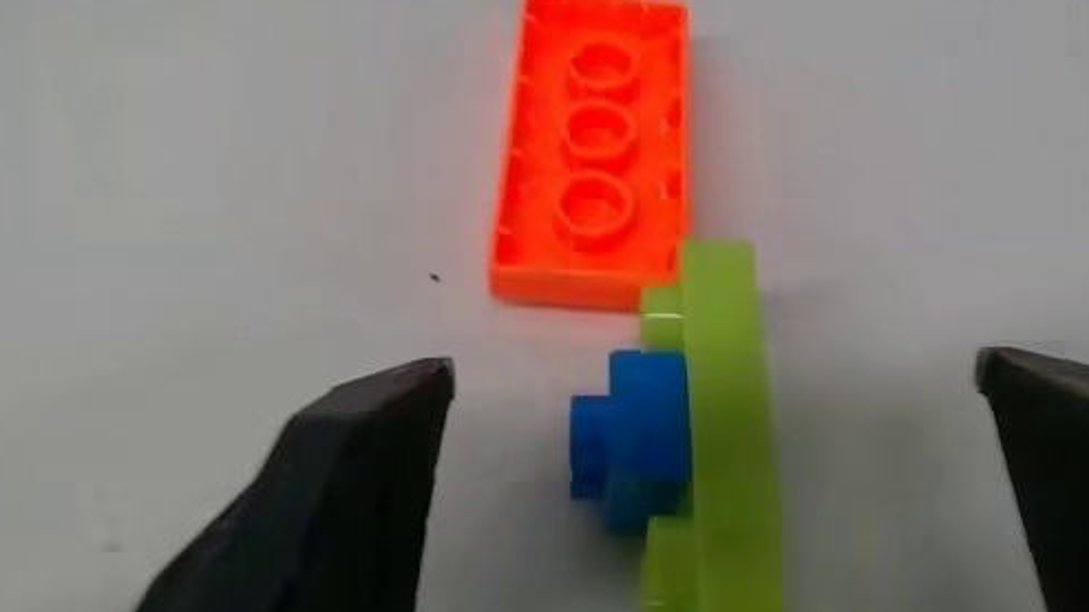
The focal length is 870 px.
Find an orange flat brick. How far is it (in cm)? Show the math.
Location: (590, 149)
Edge pixels: (505, 142), (689, 161)
Apparent size = √((689 − 505)² + (161 − 142)²) = 185 px
Physical size ≈ 3.3 cm
Distance = focal length × physical size ÷ apparent size = 870 × 3.3 ÷ 185 = 15.5 cm
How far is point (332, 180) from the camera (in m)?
0.159
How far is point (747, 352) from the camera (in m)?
0.116
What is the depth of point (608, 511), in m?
0.123
